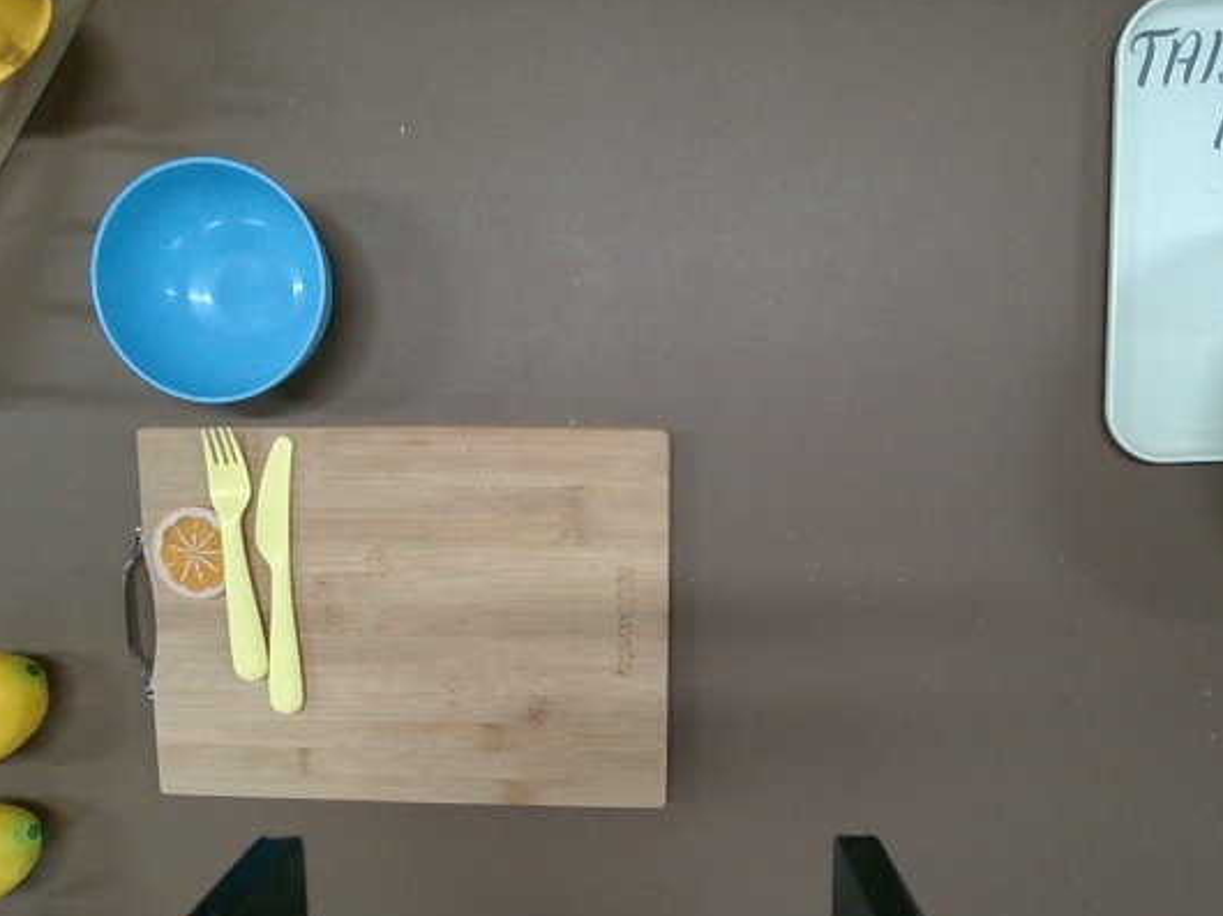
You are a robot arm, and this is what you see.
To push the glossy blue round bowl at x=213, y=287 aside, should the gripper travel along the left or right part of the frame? left
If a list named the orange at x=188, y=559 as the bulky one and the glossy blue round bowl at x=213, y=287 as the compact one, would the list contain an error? yes
